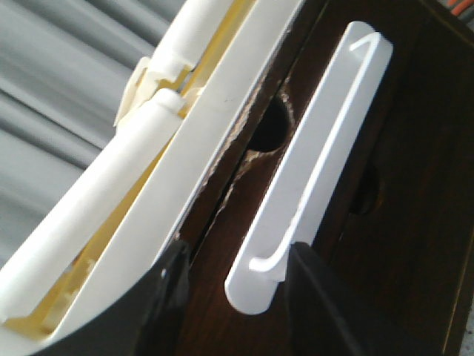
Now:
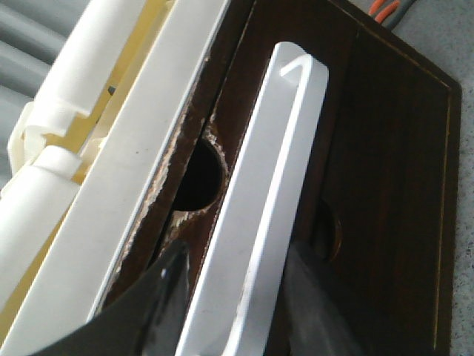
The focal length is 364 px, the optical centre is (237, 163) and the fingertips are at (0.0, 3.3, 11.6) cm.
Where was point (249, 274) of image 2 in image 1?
[303, 197]
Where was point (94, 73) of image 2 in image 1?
[200, 36]
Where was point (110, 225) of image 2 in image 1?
[201, 152]
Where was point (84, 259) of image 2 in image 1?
[181, 173]
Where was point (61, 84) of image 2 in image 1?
[176, 41]
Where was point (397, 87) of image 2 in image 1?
[458, 73]
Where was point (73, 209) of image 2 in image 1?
[177, 136]
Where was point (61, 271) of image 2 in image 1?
[165, 178]
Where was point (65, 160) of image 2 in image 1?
[174, 100]
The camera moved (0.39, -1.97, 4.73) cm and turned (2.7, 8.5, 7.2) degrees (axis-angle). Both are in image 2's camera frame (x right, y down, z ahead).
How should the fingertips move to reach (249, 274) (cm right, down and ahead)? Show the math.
In image 1: (303, 197)
Lens distortion: small
Corrected for the turn = (303, 197) rotated by (-2.7, -8.5, -7.2) degrees = (253, 209)
Disparity in y = 209 - 274 = -65 px
Pixels from centre = 209 - 163 = 46 px
Depth = (focal length × move down - pixels from centre × move ahead) / disparity = (364 × (-1.97) - 46 × 4.73) / (-65) = (-717.08 - 217.58) / (-65) = -934.66 / (-65) = 14.4 cm
Right of the camera = (x - centre x) × depth / focal length = (249 - 237) × 14.4 / 364 = 0.5 cm
Down from the camera = (y - centre y) × depth / focal length = (274 - 163) × 14.4 / 364 = 4.4 cm
From the fingertips = (right, down, depth) - fingertips = (0.5, 4.4, 14.4) - (0.0, 3.3, 11.6) = (0.5, 1.1, 2.8) cm
Between the fingers? no
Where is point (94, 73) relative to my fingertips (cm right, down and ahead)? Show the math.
In image 1: (200, 36)
Lens distortion: small
Corrected for the turn = (200, 36) rotated by (-2.7, -8.5, -7.2) degrees = (130, 61)
Disparity in x = 130 - 94 = 36 px
Pixels from centre = 130 - 237 = -107 px
Depth = (focal length × move right - pixels from centre × move ahead) / disparity = (364 × 0.39 - (-107) × 4.73) / 36 = (141.96 - (-506.11)) / 36 = 648.07 / 36 = 18.0 cm
Right of the camera = (x - centre x) × depth / focal length = (94 - 237) × 18.0 / 364 = -7.1 cm
Down from the camera = (y - centre y) × depth / focal length = (73 - 163) × 18.0 / 364 = -4.5 cm
From the fingertips = (right, down, depth) - fingertips = (-7.1, -4.5, 18.0) - (0.0, 3.3, 11.6) = (-7.1, -7.8, 6.4) cm
Between the fingers? no
